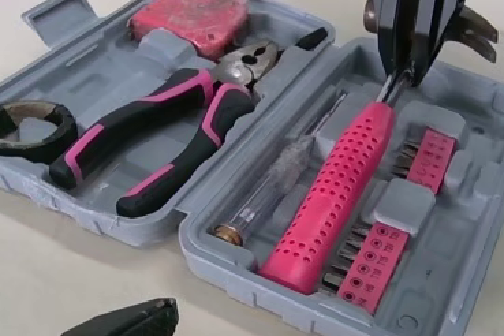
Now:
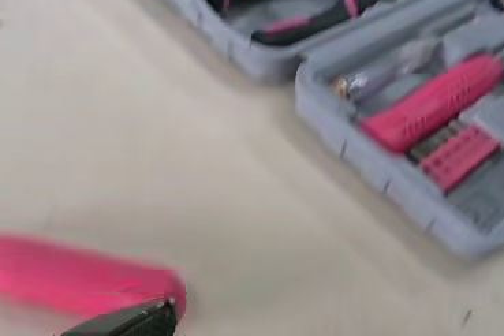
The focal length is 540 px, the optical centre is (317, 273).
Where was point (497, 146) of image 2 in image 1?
[408, 238]
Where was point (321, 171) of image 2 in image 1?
[239, 328]
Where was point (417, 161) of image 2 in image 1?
[335, 289]
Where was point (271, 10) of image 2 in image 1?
[128, 161]
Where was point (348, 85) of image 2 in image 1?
[237, 227]
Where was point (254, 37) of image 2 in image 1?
[120, 209]
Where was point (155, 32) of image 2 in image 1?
[9, 229]
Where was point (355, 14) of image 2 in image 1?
[219, 141]
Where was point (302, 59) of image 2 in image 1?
[180, 213]
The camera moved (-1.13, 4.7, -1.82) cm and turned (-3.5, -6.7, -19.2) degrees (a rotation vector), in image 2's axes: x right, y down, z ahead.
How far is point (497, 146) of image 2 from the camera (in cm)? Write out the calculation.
Match in image 1: (408, 238)
Lens distortion: small
Without the rotation = (408, 238) rotated by (3.5, 6.7, 19.2) degrees = (486, 248)
Disparity in y = 248 - 146 = 102 px
Pixels from centre = 248 - 273 = -25 px
Depth = (focal length × move down - pixels from centre × move ahead) / disparity = (540 × 4.7 - (-25) × (-1.82)) / 102 = (2538 - 45.5) / 102 = 2492.5 / 102 = 24.4 cm
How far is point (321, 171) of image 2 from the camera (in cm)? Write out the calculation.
Match in image 1: (239, 328)
Lens distortion: small
Without the rotation = (239, 328) rotated by (3.5, 6.7, 19.2) degrees = (294, 277)
Disparity in y = 277 - 171 = 106 px
Pixels from centre = 277 - 273 = 4 px
Depth = (focal length × move down - pixels from centre × move ahead) / disparity = (540 × 4.7 - 4 × (-1.82)) / 106 = (2538 - (-7.28)) / 106 = 2545.28 / 106 = 24.0 cm
